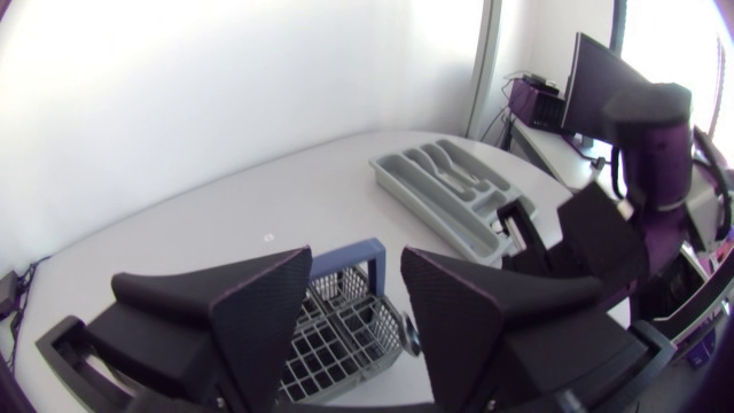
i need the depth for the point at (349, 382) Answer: It's 19.5 centimeters away.
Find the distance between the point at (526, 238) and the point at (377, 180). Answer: ~49.1 centimeters
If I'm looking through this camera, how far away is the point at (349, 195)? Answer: That's 60.1 centimeters.
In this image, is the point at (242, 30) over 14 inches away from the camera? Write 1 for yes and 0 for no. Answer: 1
